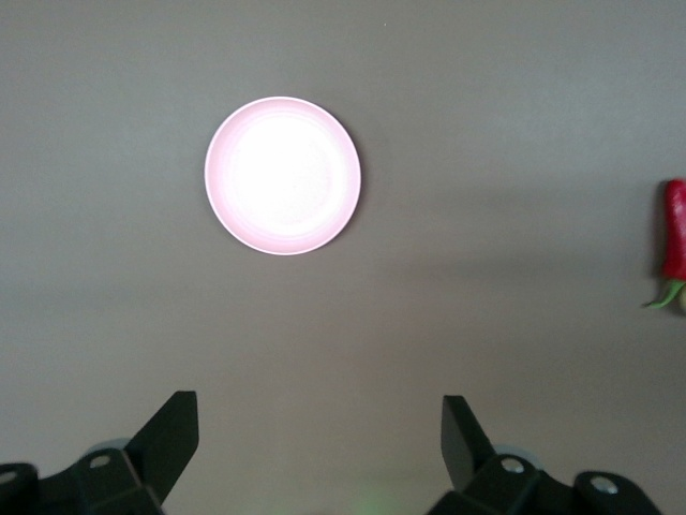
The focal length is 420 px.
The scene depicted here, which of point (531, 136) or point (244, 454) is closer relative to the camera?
point (531, 136)

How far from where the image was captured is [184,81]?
1.722ft

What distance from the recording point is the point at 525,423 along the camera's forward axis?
0.627 meters

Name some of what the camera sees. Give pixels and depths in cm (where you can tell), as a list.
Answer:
- chili [673,241]
- pink plate [283,175]: 54.6 cm

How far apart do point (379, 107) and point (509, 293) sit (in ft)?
1.015

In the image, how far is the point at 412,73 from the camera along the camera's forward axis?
0.520 m

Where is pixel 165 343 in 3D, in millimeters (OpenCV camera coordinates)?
(-264, 119, 605)

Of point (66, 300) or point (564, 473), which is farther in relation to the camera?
point (564, 473)

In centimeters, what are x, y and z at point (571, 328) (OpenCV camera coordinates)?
(32.4, 9.6, 59.3)

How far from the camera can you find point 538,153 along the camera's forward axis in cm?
54.0

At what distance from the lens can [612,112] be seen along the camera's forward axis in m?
0.527

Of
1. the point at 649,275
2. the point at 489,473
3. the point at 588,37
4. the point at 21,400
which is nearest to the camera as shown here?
the point at 489,473

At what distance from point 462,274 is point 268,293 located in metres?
0.272

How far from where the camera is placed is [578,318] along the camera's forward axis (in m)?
0.589

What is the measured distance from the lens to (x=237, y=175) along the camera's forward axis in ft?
1.788

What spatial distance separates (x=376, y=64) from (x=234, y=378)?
0.476m

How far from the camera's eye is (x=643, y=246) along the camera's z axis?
0.566 m

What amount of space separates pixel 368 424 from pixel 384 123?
43.5 cm
